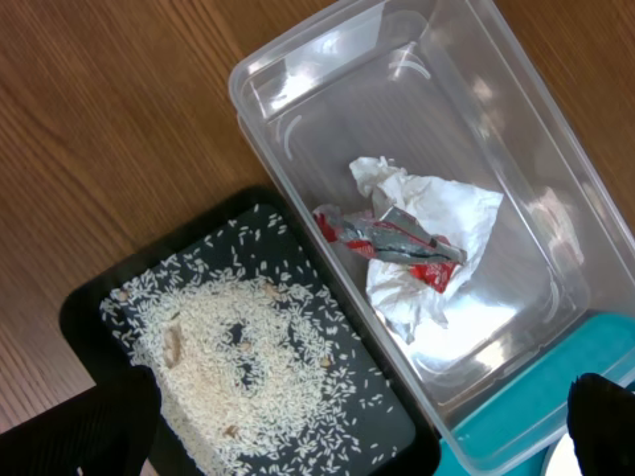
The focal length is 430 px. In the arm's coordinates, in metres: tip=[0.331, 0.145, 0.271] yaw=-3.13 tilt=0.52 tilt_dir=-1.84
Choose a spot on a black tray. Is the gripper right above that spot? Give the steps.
Black tray: pixel (90, 335)
Where the gripper would land: (313, 292)
Error right in the image ≈ -0.176 m
Error up in the image ≈ -0.034 m
Image right, in the arm's axes = (cos(yaw), sin(yaw)) = (cos(-3.13), sin(-3.13)) = (-1.000, -0.012)
Image up, in the arm's axes = (-sin(yaw), cos(yaw)) = (0.012, -1.000)
Move = error right · image right + error up · image up = -0.176 · (-1.000, -0.012) + (-0.034) · (0.012, -1.000) = (0.176, 0.036) m
Goal = tip + move = (0.331, 0.145) + (0.176, 0.036) = (0.507, 0.181) m
Distance to move = √(0.176² + 0.036²) = 0.180 m
Lined up (within 0.02 m)? 0.180 ≥ 0.02, so no
